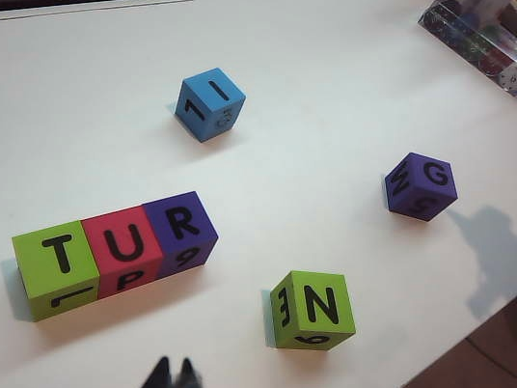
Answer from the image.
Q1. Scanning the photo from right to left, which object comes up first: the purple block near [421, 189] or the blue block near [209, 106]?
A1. the purple block

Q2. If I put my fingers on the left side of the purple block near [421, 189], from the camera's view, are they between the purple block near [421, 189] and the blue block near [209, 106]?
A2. yes

